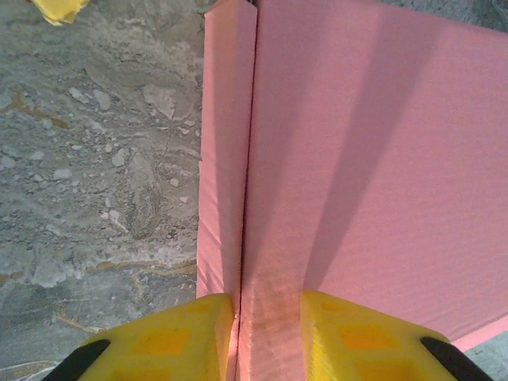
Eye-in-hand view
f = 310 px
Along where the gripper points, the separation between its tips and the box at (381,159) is 1.3 inches.
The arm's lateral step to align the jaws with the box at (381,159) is 1.6 inches right.
